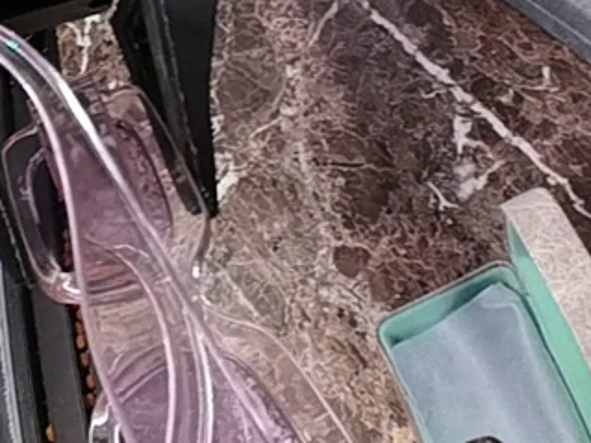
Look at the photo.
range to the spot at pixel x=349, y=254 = 29 cm
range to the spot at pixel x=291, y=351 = 28 cm
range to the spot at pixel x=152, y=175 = 15 cm
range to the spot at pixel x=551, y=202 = 19 cm
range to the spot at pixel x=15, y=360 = 32 cm
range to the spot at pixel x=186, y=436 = 11 cm
